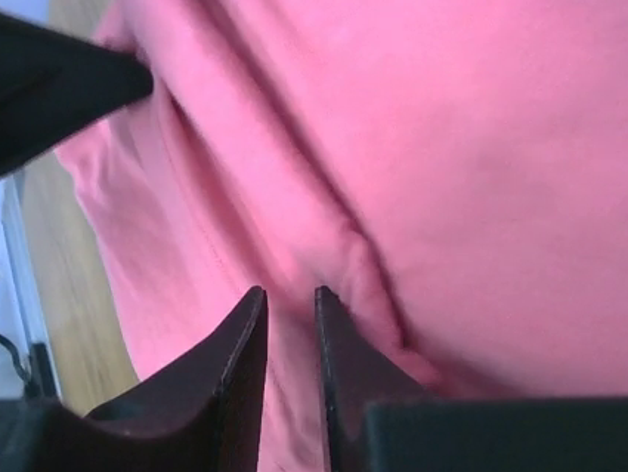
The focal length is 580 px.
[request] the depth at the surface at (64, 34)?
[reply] The camera is separated from the surface at (64, 34) by 205 mm.
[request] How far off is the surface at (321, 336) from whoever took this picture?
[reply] From the viewpoint of this photo, the surface at (321, 336) is 116 mm away.
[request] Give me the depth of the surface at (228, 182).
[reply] The surface at (228, 182) lies at roughly 188 mm from the camera.
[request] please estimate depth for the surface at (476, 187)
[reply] Measured from the camera, the surface at (476, 187) is 113 mm away.
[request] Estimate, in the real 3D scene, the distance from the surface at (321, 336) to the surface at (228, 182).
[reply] The Euclidean distance from the surface at (321, 336) to the surface at (228, 182) measures 87 mm.
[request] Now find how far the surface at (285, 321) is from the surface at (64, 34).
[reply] The estimated distance from the surface at (285, 321) to the surface at (64, 34) is 132 mm.
